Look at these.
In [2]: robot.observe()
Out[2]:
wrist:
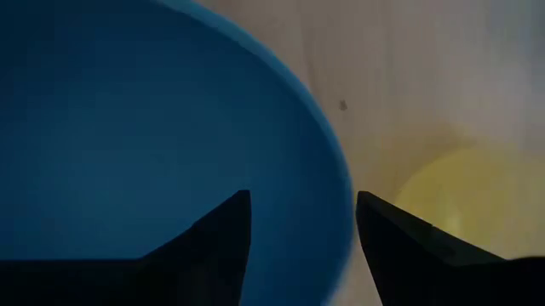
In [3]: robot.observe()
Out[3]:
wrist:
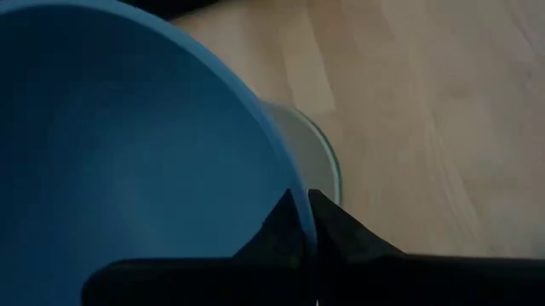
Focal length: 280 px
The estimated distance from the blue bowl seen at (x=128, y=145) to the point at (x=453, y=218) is 10.1 inches.
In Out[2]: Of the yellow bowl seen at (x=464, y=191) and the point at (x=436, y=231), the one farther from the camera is the yellow bowl seen at (x=464, y=191).
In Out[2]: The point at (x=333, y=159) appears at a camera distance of 6.4 inches.
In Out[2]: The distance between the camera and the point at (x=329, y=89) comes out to 5.8 inches.
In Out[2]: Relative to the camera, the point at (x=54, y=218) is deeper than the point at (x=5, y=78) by 1.0 inches.
